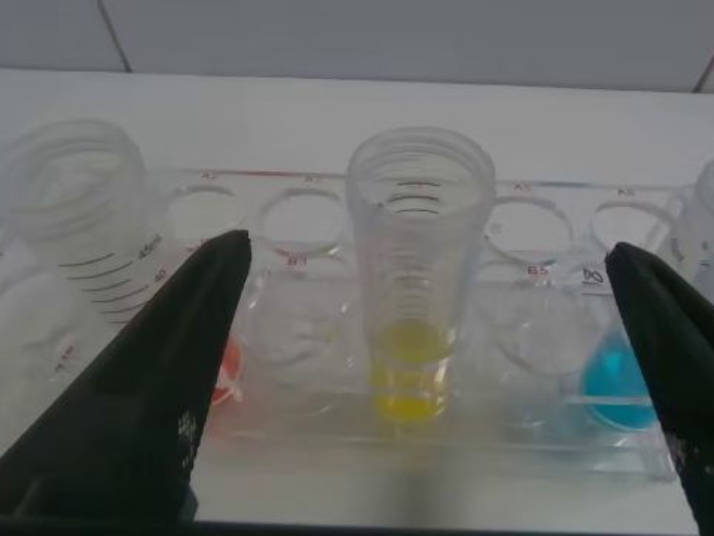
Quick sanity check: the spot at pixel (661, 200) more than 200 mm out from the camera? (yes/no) Yes
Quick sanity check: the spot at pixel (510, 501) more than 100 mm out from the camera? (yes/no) Yes
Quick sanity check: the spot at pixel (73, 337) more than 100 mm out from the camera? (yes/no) Yes
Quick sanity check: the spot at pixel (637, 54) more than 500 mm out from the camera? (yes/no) No
